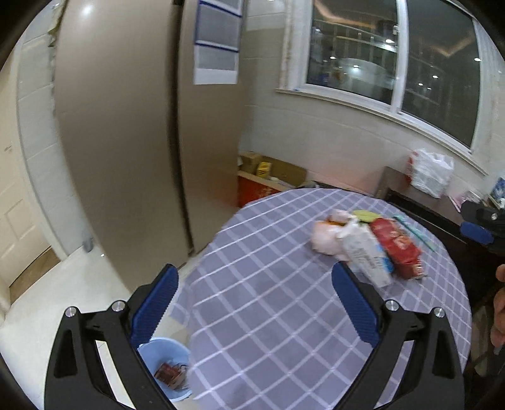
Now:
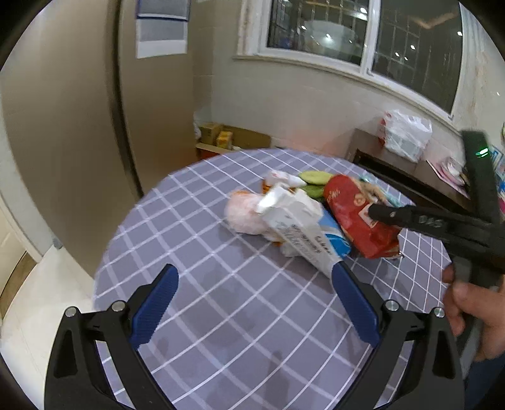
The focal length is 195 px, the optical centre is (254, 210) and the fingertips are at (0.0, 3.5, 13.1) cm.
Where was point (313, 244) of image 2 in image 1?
[371, 262]
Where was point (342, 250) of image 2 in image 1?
[388, 269]
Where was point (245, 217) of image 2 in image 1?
[329, 241]
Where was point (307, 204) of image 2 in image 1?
[369, 236]
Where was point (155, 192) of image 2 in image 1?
[237, 218]
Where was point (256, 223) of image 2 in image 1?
[335, 246]
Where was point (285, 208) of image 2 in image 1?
[357, 236]
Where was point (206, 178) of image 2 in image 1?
[280, 210]
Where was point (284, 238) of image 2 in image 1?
[352, 257]
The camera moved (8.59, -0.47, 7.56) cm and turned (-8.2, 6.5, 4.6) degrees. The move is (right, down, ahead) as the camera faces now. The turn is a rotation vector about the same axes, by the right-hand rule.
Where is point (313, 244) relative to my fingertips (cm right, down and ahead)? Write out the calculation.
Match in image 1: (371, 262)
Lens distortion: too large to triangulate
Estimated depth ≈ 19.6 cm
Right of the camera ≈ 6.3 cm
Down from the camera ≈ 3.5 cm
Offset = (right, down, depth) - fingertips = (6.3, 3.5, 19.6) - (0.0, 3.5, 13.1) = (6.3, 0.0, 6.5) cm
Between the fingers? no
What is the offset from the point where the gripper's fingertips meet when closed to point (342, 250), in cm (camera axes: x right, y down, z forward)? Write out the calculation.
Match in image 1: (388, 269)
Lens distortion: too large to triangulate
Estimated depth ≈ 19.5 cm
Right of the camera ≈ 9.6 cm
Down from the camera ≈ 4.3 cm
Offset = (right, down, depth) - fingertips = (9.6, 4.3, 19.5) - (0.0, 3.5, 13.1) = (9.6, 0.8, 6.4) cm
Between the fingers? no
